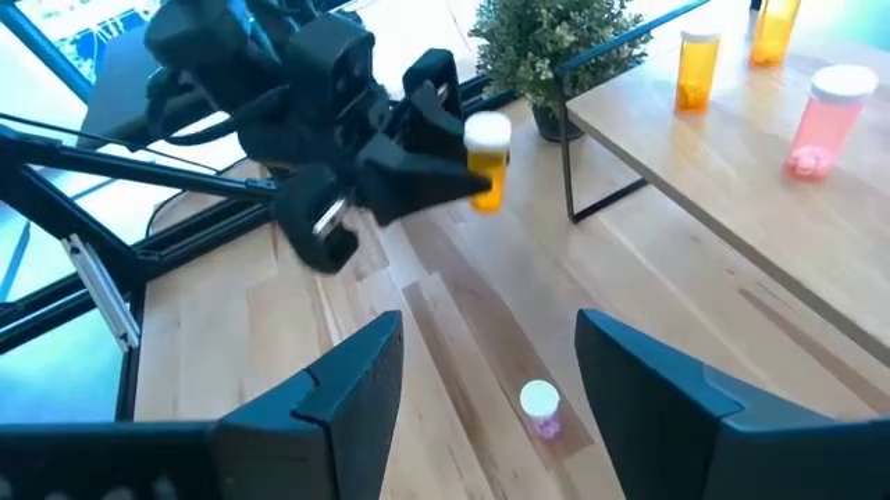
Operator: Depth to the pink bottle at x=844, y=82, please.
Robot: About 235 mm.
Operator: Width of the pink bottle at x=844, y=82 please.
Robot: About 27 mm.
